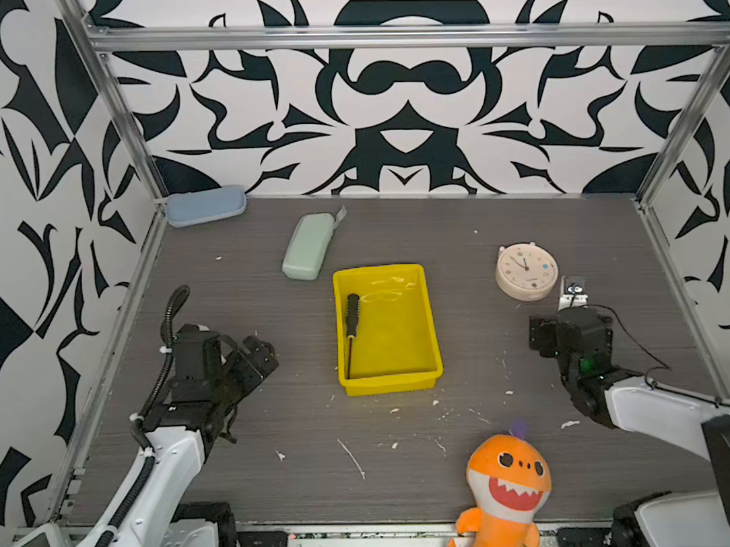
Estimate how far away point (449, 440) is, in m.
0.873
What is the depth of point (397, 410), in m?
0.902
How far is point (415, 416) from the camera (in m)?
0.900
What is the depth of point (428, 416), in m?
0.901
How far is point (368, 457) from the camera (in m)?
0.853
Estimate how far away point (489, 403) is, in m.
0.909
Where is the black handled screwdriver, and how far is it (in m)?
(353, 299), 1.026 m
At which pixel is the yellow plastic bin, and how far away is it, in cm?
(386, 329), 101.6 cm
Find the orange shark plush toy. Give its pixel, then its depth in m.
(507, 471), 0.756 m
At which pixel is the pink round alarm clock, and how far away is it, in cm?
(524, 270), 107.0 cm
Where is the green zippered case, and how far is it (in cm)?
(306, 252), 108.5 cm
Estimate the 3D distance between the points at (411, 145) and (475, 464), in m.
0.700
